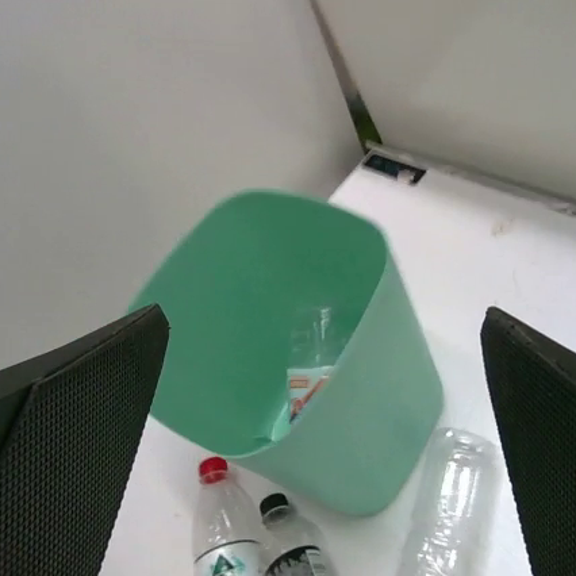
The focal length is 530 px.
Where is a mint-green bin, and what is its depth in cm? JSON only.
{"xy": [271, 254], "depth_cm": 53.1}
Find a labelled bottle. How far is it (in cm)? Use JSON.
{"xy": [226, 529], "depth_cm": 52.6}
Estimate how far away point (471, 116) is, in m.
0.67
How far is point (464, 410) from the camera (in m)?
0.56
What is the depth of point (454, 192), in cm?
73.8
